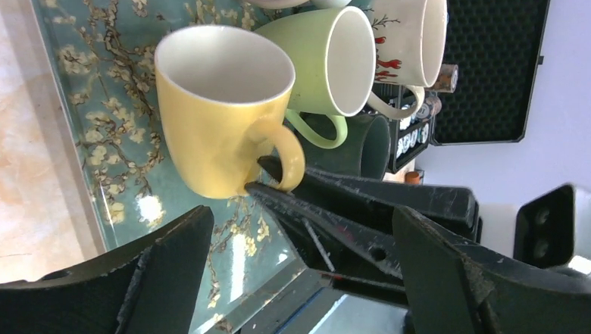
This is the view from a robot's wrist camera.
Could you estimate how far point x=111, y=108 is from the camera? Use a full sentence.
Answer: From where the picture was taken, point x=111, y=108 is about 21.9cm away.
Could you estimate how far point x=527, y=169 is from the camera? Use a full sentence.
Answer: From where the picture was taken, point x=527, y=169 is about 71.4cm away.
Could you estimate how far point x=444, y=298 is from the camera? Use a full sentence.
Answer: From where the picture was taken, point x=444, y=298 is about 9.4cm away.
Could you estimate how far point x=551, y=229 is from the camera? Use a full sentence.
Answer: From where the picture was taken, point x=551, y=229 is about 15.2cm away.
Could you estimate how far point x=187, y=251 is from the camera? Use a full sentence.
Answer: From where the picture was taken, point x=187, y=251 is about 11.6cm away.
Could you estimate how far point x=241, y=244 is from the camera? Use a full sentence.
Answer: From where the picture was taken, point x=241, y=244 is about 34.2cm away.
